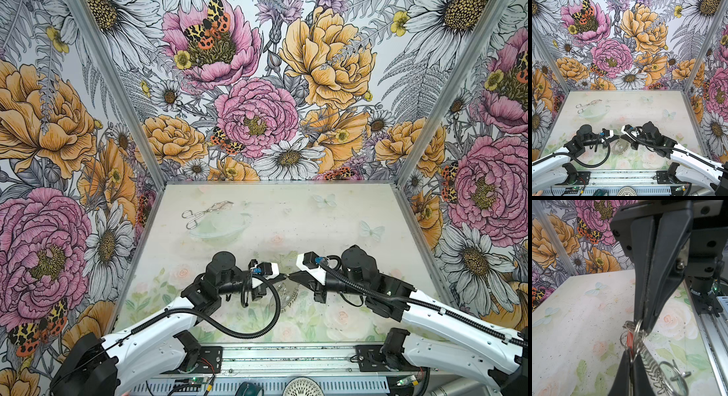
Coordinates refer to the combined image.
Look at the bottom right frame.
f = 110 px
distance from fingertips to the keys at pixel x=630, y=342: 16 millimetres
